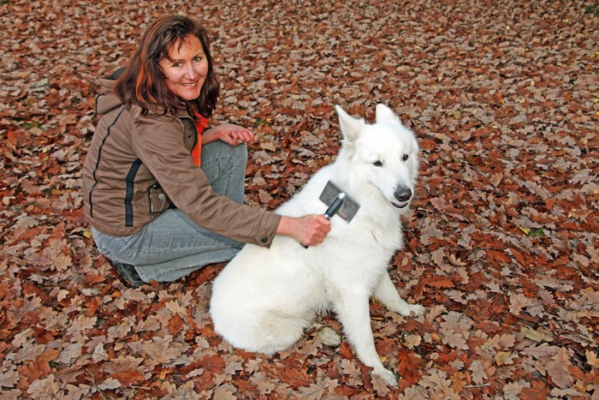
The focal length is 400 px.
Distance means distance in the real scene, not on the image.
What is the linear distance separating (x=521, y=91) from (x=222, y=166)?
223 inches

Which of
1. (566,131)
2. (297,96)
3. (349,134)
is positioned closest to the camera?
(349,134)

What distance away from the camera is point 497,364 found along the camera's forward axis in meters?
3.03

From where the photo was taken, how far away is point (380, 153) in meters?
2.89

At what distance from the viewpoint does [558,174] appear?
192 inches

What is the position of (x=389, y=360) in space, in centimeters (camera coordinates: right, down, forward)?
(74, 131, 324)

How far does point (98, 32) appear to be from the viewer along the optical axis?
967 cm

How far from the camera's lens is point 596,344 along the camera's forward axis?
9.86 feet

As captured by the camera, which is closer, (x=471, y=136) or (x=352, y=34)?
(x=471, y=136)

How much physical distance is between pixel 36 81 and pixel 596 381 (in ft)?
28.4

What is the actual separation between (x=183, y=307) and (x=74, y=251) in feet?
4.57

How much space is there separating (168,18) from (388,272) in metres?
2.87

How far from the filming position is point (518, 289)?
11.7 ft

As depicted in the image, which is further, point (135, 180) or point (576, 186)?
point (576, 186)

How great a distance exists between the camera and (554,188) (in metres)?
4.64

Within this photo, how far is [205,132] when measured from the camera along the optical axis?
399 centimetres

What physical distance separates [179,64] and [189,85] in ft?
0.55

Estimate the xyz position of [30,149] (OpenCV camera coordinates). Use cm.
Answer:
(-372, -70, 548)

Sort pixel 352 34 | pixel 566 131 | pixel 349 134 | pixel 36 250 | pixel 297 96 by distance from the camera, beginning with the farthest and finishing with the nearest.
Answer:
pixel 352 34
pixel 297 96
pixel 566 131
pixel 36 250
pixel 349 134

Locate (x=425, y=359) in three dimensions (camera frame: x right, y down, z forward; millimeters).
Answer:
(1019, 1284, 3201)

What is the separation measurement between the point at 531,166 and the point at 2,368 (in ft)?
19.2

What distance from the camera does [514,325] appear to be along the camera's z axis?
3.28 m
